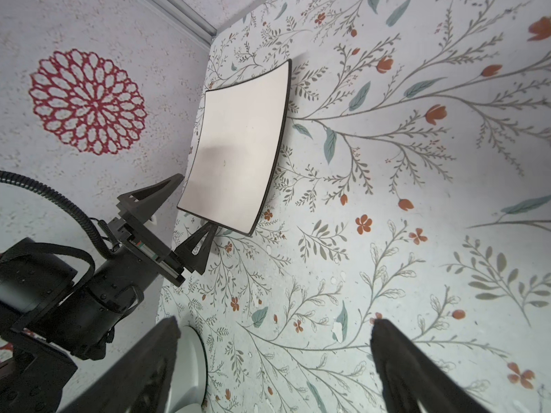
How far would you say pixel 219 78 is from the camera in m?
0.454

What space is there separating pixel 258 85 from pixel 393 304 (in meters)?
0.312

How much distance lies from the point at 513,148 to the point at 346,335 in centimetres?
18.7

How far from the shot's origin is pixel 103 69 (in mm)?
427

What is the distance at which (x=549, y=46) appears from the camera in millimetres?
152

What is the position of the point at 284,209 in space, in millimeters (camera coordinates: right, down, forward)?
(12, 3, 289)

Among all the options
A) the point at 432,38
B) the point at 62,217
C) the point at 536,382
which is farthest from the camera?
the point at 62,217

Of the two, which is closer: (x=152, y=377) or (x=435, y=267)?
(x=152, y=377)

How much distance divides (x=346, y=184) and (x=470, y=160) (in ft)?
0.323

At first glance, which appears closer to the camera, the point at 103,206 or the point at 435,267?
the point at 435,267

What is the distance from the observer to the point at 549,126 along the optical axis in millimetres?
147

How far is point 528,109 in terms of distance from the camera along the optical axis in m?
0.155

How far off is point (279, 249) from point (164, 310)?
0.313 meters

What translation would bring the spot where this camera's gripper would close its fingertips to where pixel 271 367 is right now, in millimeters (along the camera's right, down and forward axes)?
(-4, 123, 172)

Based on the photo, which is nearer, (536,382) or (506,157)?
(536,382)

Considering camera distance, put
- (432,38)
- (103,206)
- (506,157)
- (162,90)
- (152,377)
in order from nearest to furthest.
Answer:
(152,377) → (506,157) → (432,38) → (103,206) → (162,90)

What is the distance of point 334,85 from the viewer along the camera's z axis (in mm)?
266

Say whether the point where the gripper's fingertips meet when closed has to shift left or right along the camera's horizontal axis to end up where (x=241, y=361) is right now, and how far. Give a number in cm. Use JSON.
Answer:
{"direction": "left", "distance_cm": 4.2}

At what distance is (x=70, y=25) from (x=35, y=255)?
0.389m

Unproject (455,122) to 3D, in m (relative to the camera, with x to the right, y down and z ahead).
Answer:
(0.143, -0.063, 0.182)

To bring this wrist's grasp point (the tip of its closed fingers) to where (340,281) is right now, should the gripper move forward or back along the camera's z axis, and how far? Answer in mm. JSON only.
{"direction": "forward", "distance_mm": 132}

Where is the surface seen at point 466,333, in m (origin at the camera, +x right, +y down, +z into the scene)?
(0.132, 0.082, 0.161)

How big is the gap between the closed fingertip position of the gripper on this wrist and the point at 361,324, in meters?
0.145

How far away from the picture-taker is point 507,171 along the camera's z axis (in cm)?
15.8

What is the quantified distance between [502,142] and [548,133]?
0.021m

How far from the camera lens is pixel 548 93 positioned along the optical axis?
0.150 metres

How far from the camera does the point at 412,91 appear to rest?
207 millimetres
